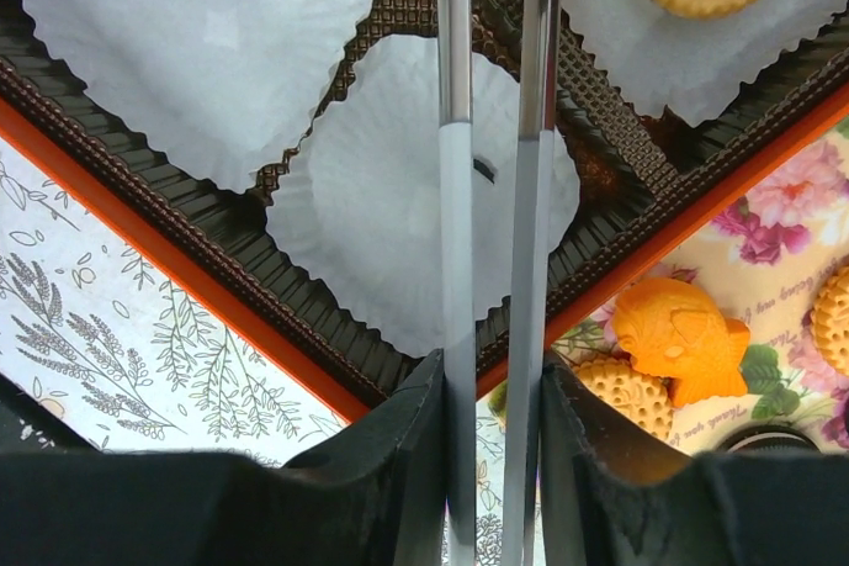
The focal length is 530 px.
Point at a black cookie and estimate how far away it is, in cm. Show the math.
Pixel: (762, 438)
Endpoints: (727, 438), (808, 438)
Apparent span = 808 - 727 = 81 px
Actual span ≈ 3.0 cm
Depth = focal length × actual span / apparent span = 530 × 3.0 / 81 = 19.6 cm
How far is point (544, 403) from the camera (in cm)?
10.6
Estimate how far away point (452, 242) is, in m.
0.105
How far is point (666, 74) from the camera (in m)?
0.156
